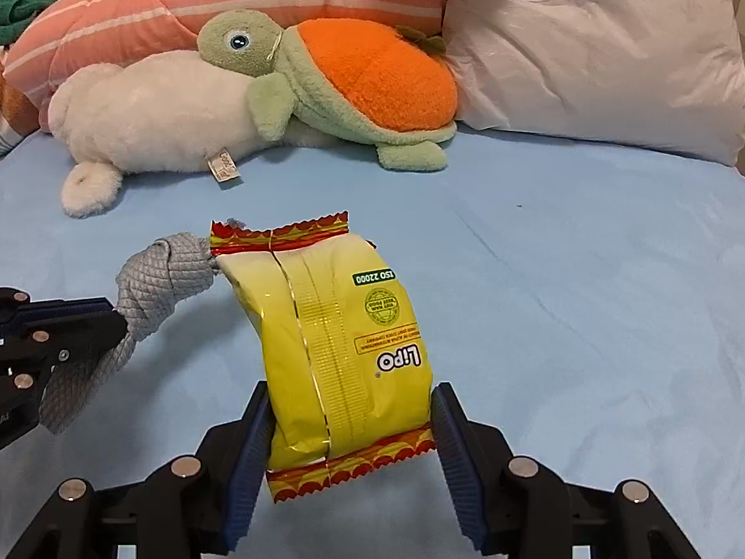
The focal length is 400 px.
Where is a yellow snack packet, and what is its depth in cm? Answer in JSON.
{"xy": [348, 375], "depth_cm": 10.9}
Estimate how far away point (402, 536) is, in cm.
15.5
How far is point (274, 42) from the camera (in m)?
0.303
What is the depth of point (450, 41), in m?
0.320
